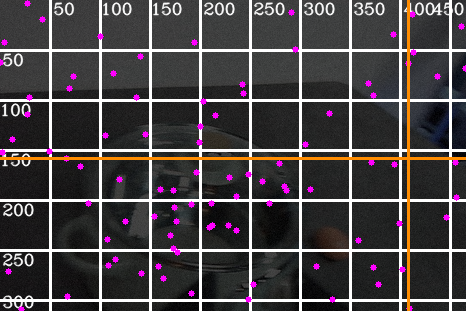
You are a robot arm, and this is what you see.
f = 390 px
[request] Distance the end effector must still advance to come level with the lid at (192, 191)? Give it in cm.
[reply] ~36.6 centimeters
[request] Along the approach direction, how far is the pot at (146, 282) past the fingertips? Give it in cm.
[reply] ~18.4 centimeters
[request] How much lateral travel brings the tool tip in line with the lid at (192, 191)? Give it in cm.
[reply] left by 8.1 centimeters
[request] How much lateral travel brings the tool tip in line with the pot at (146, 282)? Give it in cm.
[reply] left by 9.6 centimeters
